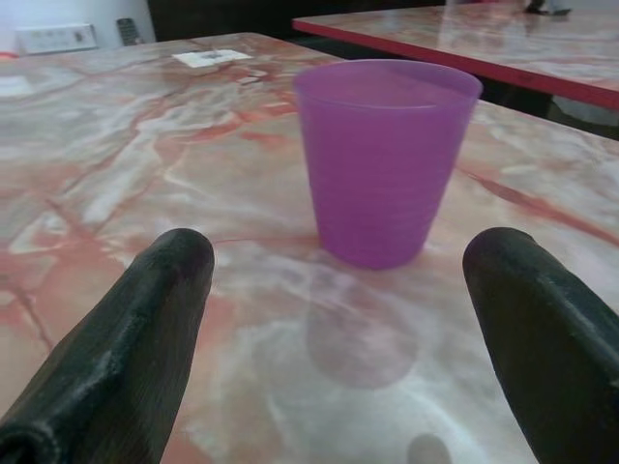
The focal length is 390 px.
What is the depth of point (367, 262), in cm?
18.2
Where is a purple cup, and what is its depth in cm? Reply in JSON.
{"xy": [386, 159], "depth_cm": 14.3}
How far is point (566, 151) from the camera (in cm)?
29.5
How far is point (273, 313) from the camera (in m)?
0.164
